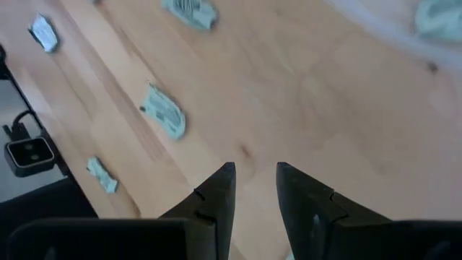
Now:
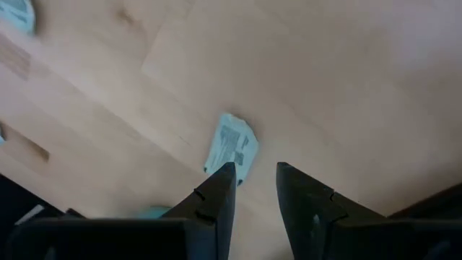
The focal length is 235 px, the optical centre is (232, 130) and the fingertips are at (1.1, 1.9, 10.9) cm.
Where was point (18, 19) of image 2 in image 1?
[170, 129]
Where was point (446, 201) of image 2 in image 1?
out of view
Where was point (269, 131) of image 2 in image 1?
out of view
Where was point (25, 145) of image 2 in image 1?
[127, 201]
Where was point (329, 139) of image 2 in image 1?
out of view
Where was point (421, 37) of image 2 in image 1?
out of view
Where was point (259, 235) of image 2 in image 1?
out of view
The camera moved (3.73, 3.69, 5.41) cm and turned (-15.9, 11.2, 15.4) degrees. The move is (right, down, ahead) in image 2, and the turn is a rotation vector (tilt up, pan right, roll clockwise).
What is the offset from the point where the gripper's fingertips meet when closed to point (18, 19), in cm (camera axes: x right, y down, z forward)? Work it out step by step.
Same point in image 1: (170, 129)
Lens distortion: small
Without the rotation = (170, 129) rotated by (15.9, -11.2, -15.4) degrees = (108, 85)
Parallax in x = 108 - 18 = 90 px
Pixels from centre = 108 - 232 = -124 px
Depth = (focal length * move right - pixels from centre * move ahead) / parallax = (235 * 3.73 - (-124) * 5.41) / 90 = (876.55 - (-670.84)) / 90 = 1547.39 / 90 = 17.2 cm
Right of the camera: about -15.8 cm
Down from the camera: about -8.2 cm
From the fingertips = (right, down, depth) - fingertips = (-15.8, -8.2, 17.2) - (1.1, 1.9, 10.9) = (-16.9, -10.1, 6.3) cm
Is that point where the fingertips would close? no
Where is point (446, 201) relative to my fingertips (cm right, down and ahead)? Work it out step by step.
Same point in image 1: out of view, so can't triangulate
Depth by eye: about 15.8 cm
Right of the camera: about 14.6 cm
Down from the camera: about 4.8 cm
From the fingertips = (right, down, depth) - fingertips = (14.6, 4.8, 15.8) - (1.1, 1.9, 10.9) = (13.5, 2.9, 4.9) cm
Is that point where the fingertips would close? no
